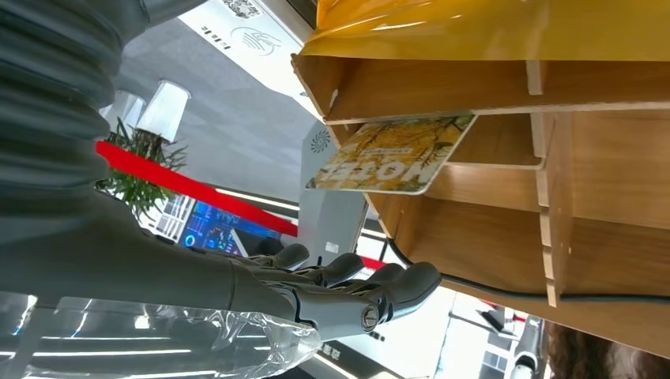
<question>the spot at pixel (161, 108) further than 100 cm from cam
Write 1 for yes and 0 for no.</question>
<answer>1</answer>
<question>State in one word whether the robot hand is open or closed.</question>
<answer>Open</answer>
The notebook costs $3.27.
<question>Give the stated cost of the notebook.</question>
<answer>The notebook costs $3.27.</answer>
<question>Work out which of the point located at (392, 155) and the spot at pixel (507, 224) is closer to the camera.</question>
<answer>the point located at (392, 155)</answer>
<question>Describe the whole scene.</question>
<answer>A dark robotic hand reaches in from the left in a bright indoor space that appears tilted. On the right is a wooden shelf unit with several compartments, one of them holding a flat printed item in yellow tones. A potted plant, a red strip and a blue display are visible in the background.</answer>
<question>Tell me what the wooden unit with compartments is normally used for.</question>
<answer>It is normally used for storing and organizing items.</answer>
